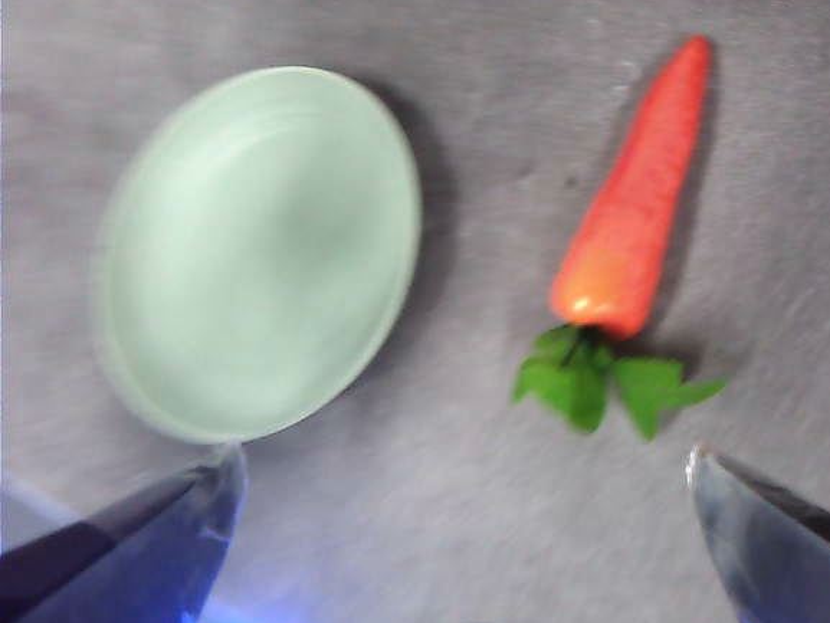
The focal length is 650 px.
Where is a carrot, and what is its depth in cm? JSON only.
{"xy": [606, 284], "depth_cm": 25.9}
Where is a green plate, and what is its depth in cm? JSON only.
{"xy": [261, 229], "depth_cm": 37.4}
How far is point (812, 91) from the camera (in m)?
0.280
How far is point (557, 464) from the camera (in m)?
0.291
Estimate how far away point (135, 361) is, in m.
0.380
